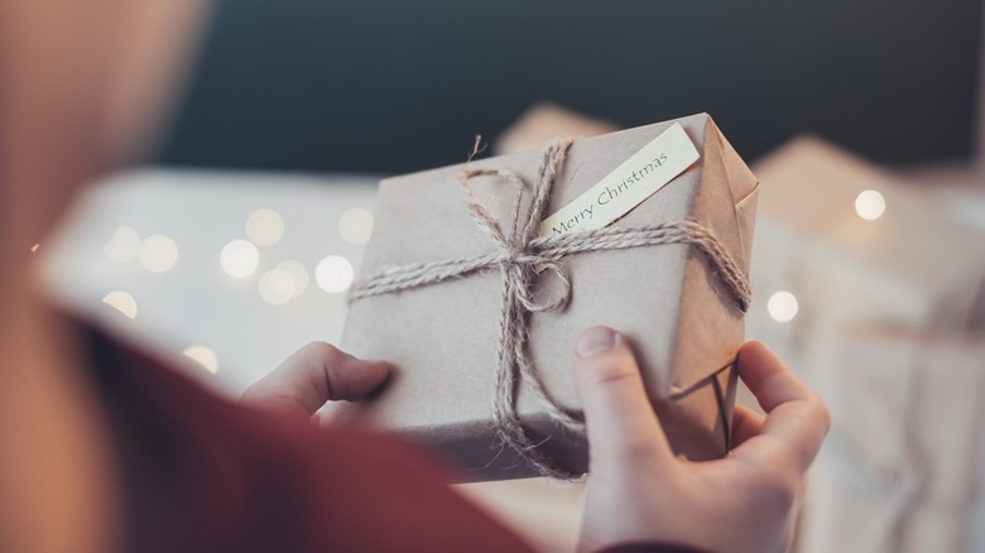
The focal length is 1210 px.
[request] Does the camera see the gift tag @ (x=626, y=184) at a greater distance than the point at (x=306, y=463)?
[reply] Yes.
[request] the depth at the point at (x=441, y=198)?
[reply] Roughly 53.5 centimeters.
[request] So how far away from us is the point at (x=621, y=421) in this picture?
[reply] Roughly 42.5 centimeters.
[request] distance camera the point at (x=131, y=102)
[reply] Roughly 32.9 centimeters.
